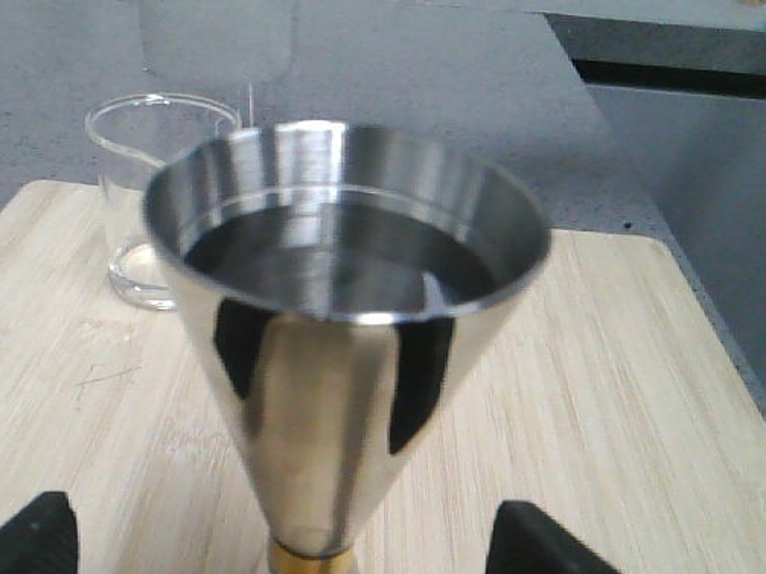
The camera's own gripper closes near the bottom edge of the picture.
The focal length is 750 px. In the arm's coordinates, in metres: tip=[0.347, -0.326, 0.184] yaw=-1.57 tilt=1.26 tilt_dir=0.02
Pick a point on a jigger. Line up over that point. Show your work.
Jigger: at (343, 262)
Going straight down, the gripper lands at: (285, 548)
Error right in the image ≈ 0.008 m
Error up in the image ≈ 0.020 m
Image right, in the arm's axes = (cos(yaw), sin(yaw)) = (cos(-1.57), sin(-1.57)) = (0.001, -1.000)
Image up, in the arm's axes = (-sin(yaw), cos(yaw)) = (1.000, 0.001)
Move = error right × image right + error up × image up = 0.008 × (0.001, -1.000) + 0.020 × (1.000, 0.001) = (0.020, -0.008) m
New position = tip + move = (0.347, -0.326) + (0.020, -0.008) = (0.367, -0.334) m
Distance to move = √(0.020² + (-0.008)²) = 0.022 m
Lined up already (within 0.02 m)? 0.022 ≥ 0.02, so no
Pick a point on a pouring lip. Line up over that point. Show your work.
Pouring lip: at (503, 293)
Going straight down, the gripper lands at: (285, 548)
Error right in the image ≈ 0.023 m
Error up in the image ≈ -0.004 m
Image right, in the arm's axes = (cos(yaw), sin(yaw)) = (cos(-1.57), sin(-1.57)) = (0.001, -1.000)
Image up, in the arm's axes = (-sin(yaw), cos(yaw)) = (1.000, 0.001)
Move = error right × image right + error up × image up = 0.023 × (0.001, -1.000) + (-0.004) × (1.000, 0.001) = (-0.004, -0.023) m
New position = tip + move = (0.347, -0.326) + (-0.004, -0.023) = (0.343, -0.349) m
Distance to move = √((-0.004)² + (-0.023)²) = 0.023 m
Lined up already (within 0.02 m)? 0.023 ≥ 0.02, so no
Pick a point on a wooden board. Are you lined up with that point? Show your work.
Wooden board: at (608, 411)
Going straight down, the gripper lands at: (285, 548)
Error right in the image ≈ 0.100 m
Error up in the image ≈ 0.098 m
Image right, in the arm's axes = (cos(yaw), sin(yaw)) = (cos(-1.57), sin(-1.57)) = (0.001, -1.000)
Image up, in the arm's axes = (-sin(yaw), cos(yaw)) = (1.000, 0.001)
Move = error right × image right + error up × image up = 0.100 × (0.001, -1.000) + 0.098 × (1.000, 0.001) = (0.098, -0.100) m
New position = tip + move = (0.347, -0.326) + (0.098, -0.100) = (0.445, -0.426) m
Distance to move = √(0.098² + (-0.100)²) = 0.140 m
Lined up (within 0.02 m)? 0.140 ≥ 0.02, so no
